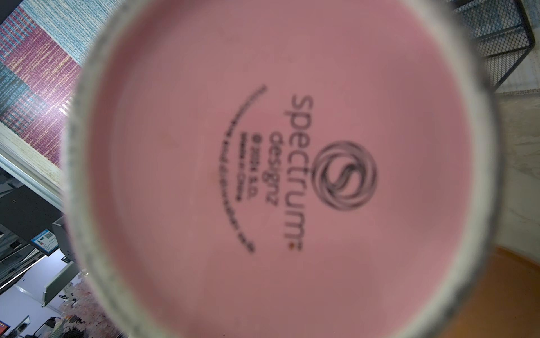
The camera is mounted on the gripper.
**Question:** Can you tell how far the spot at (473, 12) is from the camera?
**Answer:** 36.3 cm

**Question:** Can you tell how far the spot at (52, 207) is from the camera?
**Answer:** 66.3 cm

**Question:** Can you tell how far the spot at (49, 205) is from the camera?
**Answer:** 66.1 cm

